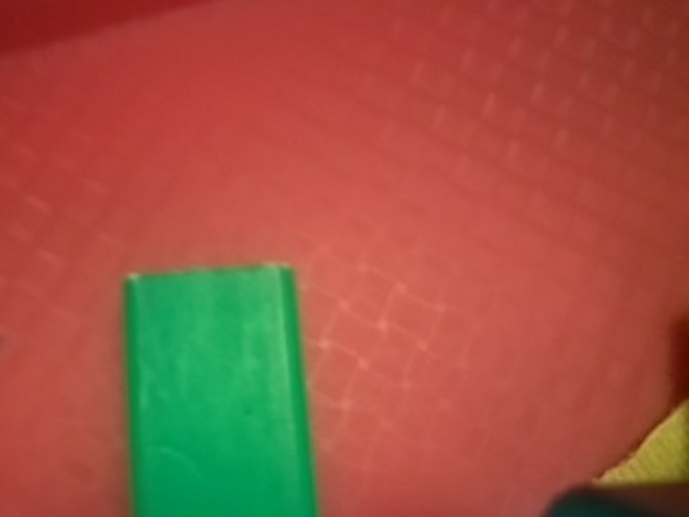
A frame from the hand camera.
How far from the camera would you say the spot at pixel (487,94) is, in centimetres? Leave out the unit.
15.4
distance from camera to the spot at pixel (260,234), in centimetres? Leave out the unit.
13.7
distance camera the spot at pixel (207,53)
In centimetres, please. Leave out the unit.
14.7
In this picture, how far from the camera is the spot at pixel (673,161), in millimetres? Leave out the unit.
156
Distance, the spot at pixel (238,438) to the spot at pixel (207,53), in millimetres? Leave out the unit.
84
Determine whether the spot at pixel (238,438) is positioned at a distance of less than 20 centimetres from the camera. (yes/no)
Yes.
